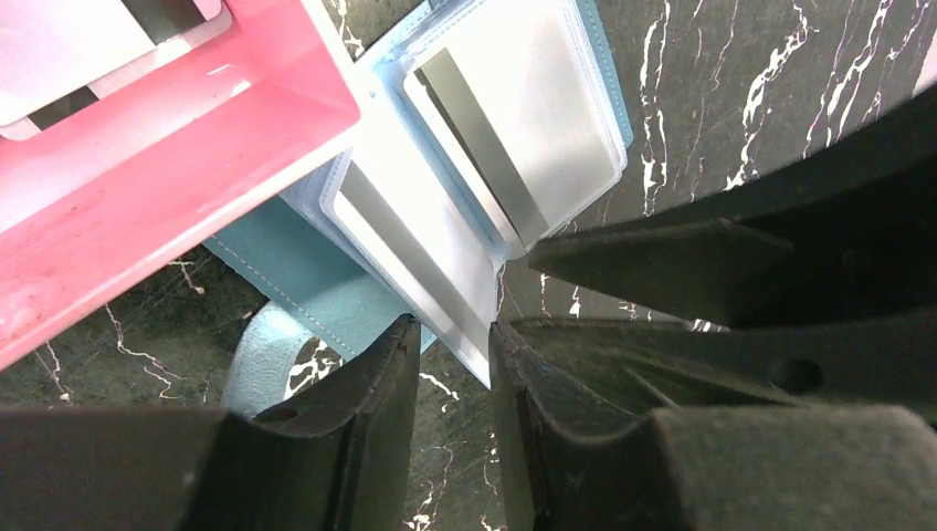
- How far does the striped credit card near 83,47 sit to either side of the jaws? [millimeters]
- Left 76mm
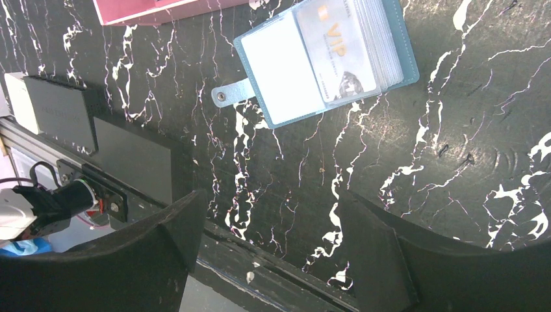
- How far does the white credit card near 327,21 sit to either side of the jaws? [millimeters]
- Right 48mm
